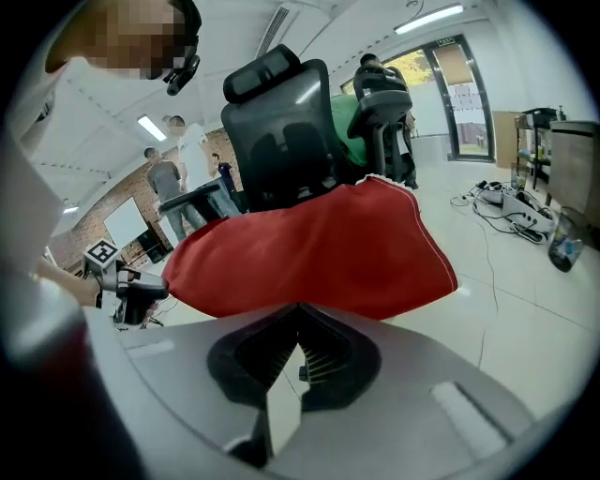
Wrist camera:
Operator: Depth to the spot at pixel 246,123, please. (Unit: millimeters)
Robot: 481 mm.
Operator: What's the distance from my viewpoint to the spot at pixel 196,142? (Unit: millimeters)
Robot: 1175 mm.
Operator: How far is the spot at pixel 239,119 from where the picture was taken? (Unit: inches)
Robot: 19.1 in.
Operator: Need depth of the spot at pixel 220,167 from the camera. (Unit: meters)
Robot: 2.600 m.
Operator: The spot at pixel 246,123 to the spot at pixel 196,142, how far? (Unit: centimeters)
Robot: 126.2 cm.
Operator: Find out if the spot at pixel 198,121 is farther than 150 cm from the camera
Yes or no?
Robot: Yes.
